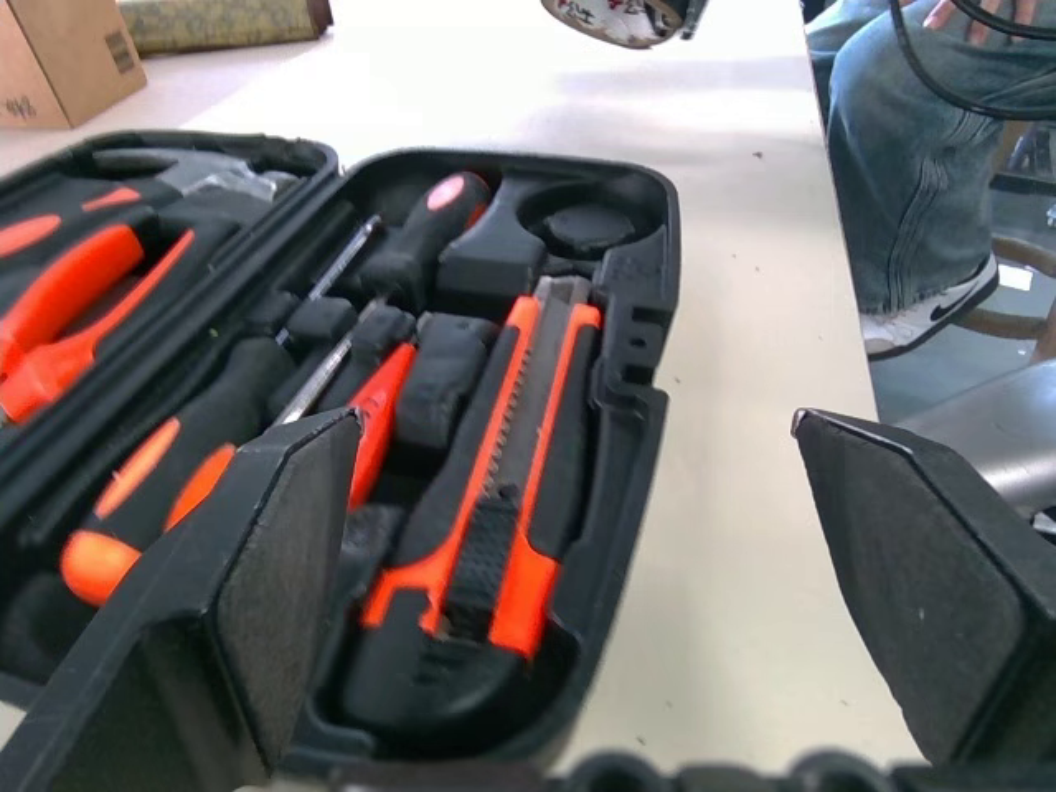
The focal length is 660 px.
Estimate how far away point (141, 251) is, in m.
0.246
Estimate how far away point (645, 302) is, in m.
0.198
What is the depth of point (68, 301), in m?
0.217
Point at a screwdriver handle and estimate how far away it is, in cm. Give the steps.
Location: (159, 485)
Edges: (66, 582), (285, 353)
Size in pixels = sqrt((285 - 66)^2 + (582 - 353)^2) = 317 px
Physical size: about 8.3 cm
Depth = focal length * physical size / size in pixels = 660 * 8.3 / 317 = 17.3 cm
